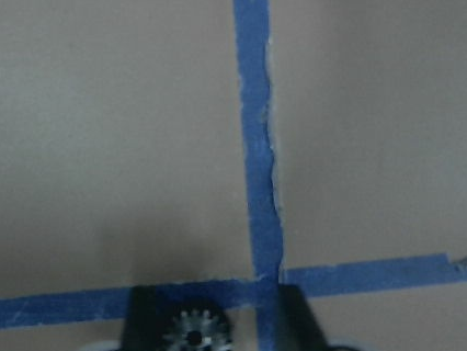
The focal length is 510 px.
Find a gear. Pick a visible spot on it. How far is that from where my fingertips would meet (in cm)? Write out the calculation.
Where the fingertips would meet: at (215, 314), depth ≈ 16.0 cm
Gear: at (198, 336), depth ≈ 15.1 cm
Ahead = object depth - fingertip depth = 15.1 - 16.0 = -0.9 cm
Right of the fingertips ≈ -0.6 cm
Down from the fingertips ≈ 0.3 cm
Distance = √(ahead² + right² + down²) = √((-0.9)² + (-0.6)² + 0.3²) = 1.1 cm
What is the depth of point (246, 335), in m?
0.159
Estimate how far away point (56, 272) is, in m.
0.155
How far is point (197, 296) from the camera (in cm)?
15.6
